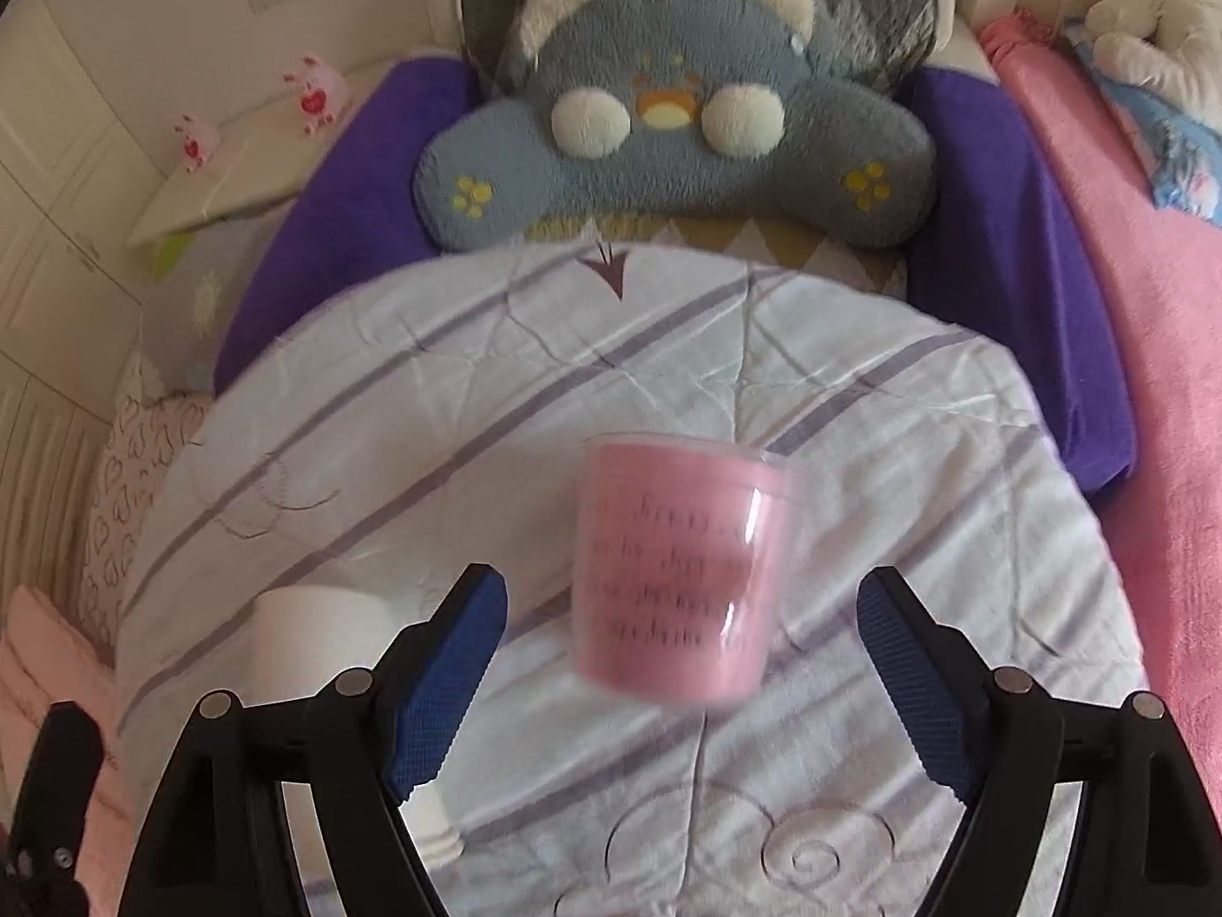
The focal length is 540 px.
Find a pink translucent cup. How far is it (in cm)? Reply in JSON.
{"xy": [679, 569], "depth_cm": 12.8}
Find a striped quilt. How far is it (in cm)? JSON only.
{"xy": [428, 405], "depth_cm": 21.1}
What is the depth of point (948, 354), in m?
0.209
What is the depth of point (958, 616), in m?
0.165
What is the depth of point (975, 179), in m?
0.439
